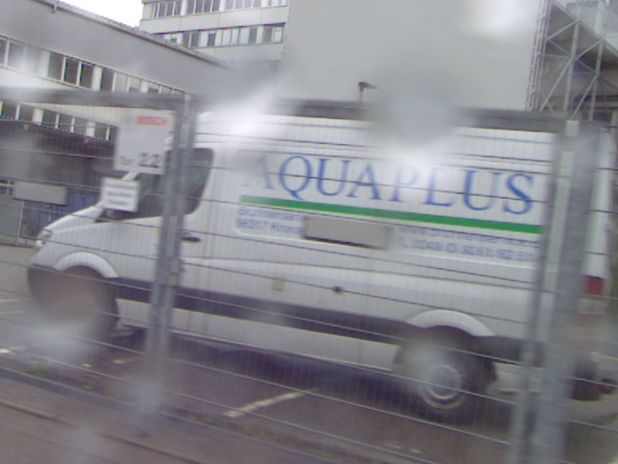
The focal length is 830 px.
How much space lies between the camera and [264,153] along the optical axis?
7932mm

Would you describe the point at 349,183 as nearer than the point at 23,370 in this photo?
No

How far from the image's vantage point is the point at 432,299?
7.36 m

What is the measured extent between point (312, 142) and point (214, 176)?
1.01 meters

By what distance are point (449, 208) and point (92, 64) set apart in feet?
148

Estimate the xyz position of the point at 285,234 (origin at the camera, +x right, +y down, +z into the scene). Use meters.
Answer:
(-0.23, 0.02, 7.77)

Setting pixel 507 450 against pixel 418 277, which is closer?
pixel 507 450

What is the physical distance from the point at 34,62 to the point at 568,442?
2065 inches

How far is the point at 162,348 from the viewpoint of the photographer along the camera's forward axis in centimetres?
525

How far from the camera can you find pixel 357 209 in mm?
7625

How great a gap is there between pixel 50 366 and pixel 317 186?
2870 millimetres

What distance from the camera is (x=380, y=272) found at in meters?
7.53

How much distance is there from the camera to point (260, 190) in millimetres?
7879

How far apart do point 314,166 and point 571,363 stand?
3.90m

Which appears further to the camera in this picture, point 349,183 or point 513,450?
point 349,183

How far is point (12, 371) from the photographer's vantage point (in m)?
6.50

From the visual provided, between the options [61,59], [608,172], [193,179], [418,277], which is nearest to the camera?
[608,172]

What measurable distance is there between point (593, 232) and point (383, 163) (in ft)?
11.2

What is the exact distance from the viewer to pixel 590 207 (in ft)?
14.2

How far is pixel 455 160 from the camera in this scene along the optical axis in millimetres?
7476

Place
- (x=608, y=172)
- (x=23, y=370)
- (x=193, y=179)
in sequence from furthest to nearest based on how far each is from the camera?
(x=23, y=370) → (x=193, y=179) → (x=608, y=172)

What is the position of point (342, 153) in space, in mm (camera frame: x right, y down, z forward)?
(285, -691, 7739)

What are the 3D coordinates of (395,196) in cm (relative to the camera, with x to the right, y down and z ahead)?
(74, -30, 757)
